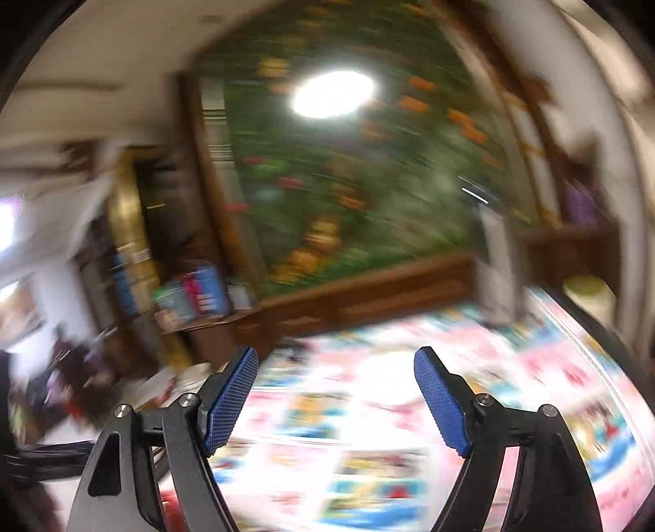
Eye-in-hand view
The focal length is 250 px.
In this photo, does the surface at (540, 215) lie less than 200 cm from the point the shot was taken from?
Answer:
Yep
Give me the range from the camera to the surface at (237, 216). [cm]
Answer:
Its depth is about 155 cm.
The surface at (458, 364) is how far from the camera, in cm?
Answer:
Its depth is about 41 cm.
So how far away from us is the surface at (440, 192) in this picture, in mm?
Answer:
Its depth is about 1221 mm.
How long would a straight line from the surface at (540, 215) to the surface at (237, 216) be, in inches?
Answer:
They're about 75 in apart.
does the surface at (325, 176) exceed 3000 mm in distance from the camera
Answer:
Nope
